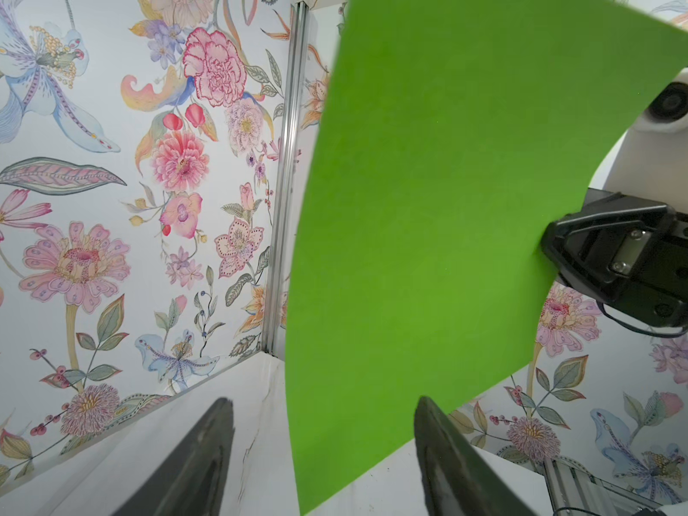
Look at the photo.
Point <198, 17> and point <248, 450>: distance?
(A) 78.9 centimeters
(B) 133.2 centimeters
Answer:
(A)
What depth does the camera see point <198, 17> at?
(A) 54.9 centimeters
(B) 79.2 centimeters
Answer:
(A)
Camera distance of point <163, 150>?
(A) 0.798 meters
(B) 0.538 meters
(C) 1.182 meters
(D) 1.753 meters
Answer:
(B)
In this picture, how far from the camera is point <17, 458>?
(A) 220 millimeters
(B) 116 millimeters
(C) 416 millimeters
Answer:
(C)
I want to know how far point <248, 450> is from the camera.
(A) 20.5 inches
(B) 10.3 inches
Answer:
(A)
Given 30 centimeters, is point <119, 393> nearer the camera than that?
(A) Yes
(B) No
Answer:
(B)
